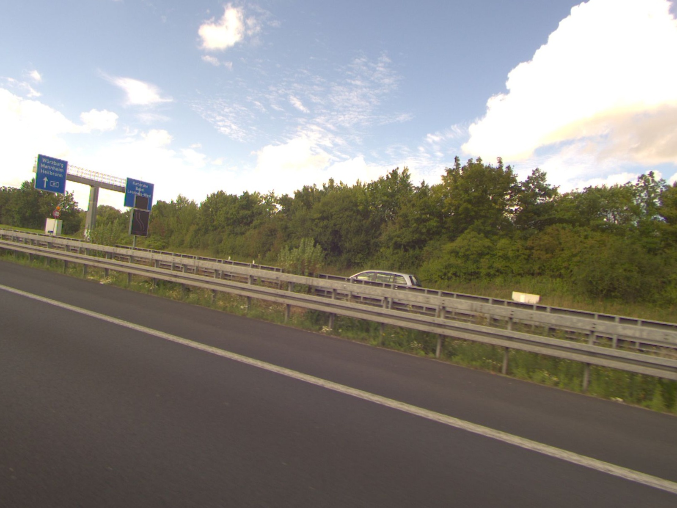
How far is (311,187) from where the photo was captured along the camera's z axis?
56846mm

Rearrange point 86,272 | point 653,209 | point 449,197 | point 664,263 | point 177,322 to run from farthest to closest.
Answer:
point 449,197 > point 653,209 > point 664,263 > point 86,272 > point 177,322

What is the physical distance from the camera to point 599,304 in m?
30.3

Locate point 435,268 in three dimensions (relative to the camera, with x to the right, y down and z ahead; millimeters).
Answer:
(8724, 1244, 38283)

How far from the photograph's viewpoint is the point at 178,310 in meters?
9.93

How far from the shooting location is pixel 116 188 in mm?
49938

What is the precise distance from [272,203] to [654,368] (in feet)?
191

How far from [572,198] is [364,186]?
21.1 metres

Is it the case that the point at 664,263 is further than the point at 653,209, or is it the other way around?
the point at 653,209

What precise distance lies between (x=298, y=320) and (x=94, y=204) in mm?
46883

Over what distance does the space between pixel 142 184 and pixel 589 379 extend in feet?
180

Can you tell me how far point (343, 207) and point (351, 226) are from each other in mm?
2911

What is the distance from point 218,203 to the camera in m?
71.5

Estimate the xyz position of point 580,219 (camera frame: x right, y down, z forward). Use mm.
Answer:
(20135, -2792, 36007)

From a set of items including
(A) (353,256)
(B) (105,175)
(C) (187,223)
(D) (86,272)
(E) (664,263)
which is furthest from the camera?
(C) (187,223)

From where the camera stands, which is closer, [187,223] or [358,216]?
[358,216]

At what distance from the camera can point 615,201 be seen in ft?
120

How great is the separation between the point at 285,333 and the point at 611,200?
132ft

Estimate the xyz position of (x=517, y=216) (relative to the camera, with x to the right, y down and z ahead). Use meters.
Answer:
(17.62, -3.50, 42.33)

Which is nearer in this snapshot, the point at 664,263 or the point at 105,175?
the point at 664,263

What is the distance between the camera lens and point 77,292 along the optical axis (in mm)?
10312

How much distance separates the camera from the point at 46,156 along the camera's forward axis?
1670 inches

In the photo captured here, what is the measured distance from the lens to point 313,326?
10608mm
